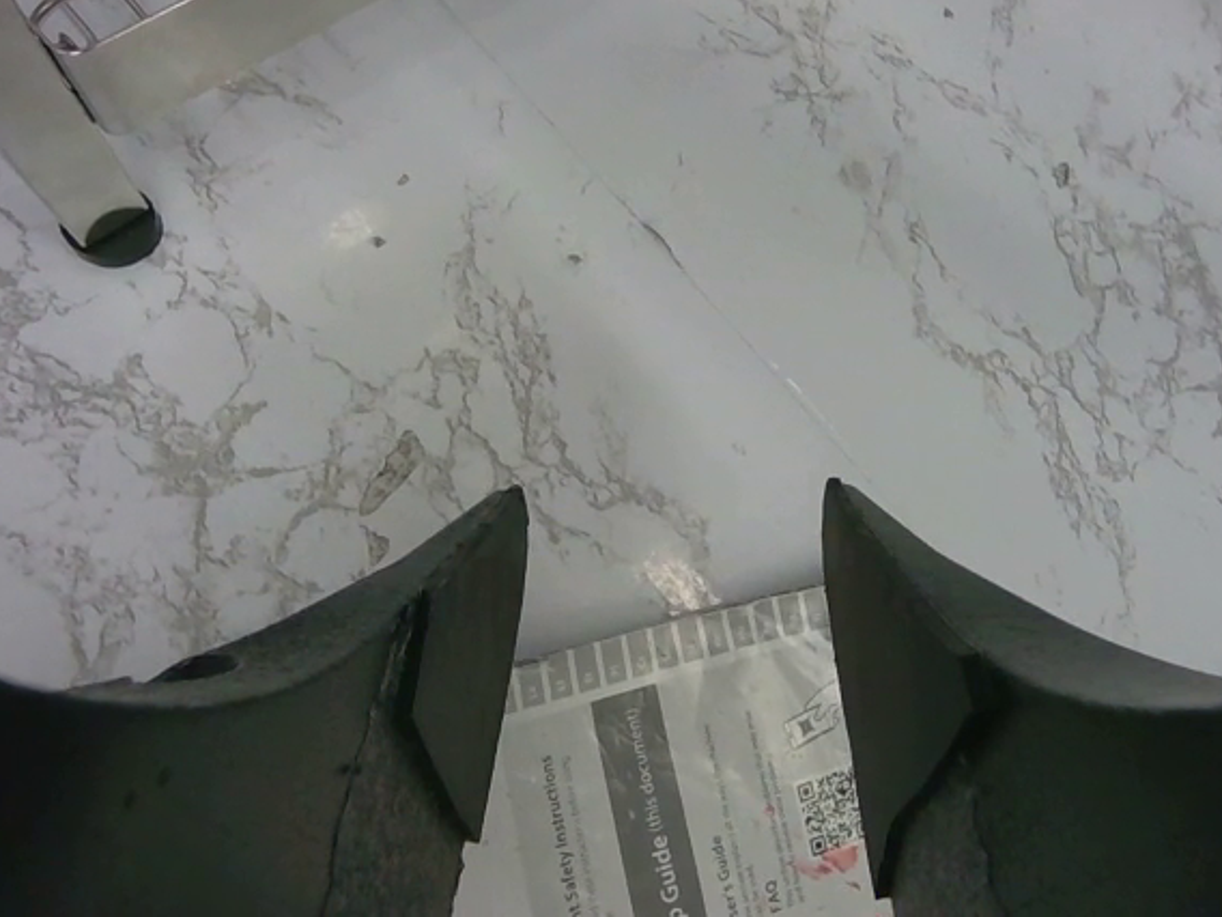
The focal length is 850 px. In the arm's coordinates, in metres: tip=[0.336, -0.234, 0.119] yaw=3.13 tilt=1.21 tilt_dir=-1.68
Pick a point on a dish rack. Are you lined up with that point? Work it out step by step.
Dish rack: pixel (106, 50)
Where the gripper would land if lowered vertically: (588, 579)
Offset right in the image ≈ -0.115 m
Offset up in the image ≈ 0.096 m
Image right, in the arm's axes = (cos(yaw), sin(yaw)) = (cos(3.13), sin(3.13)) = (-1.000, 0.012)
Image up, in the arm's axes = (-sin(yaw), cos(yaw)) = (-0.012, -1.000)
Move = offset right × image right + offset up × image up = -0.115 × (-1.000, 0.012) + 0.096 × (-0.012, -1.000) = (0.114, -0.097) m
Target = tip + move = (0.336, -0.234) + (0.114, -0.097) = (0.450, -0.331) m
Distance to move = √(0.114² + (-0.097)²) = 0.150 m
Lined up (within 0.02 m)? 0.150 ≥ 0.02, so no
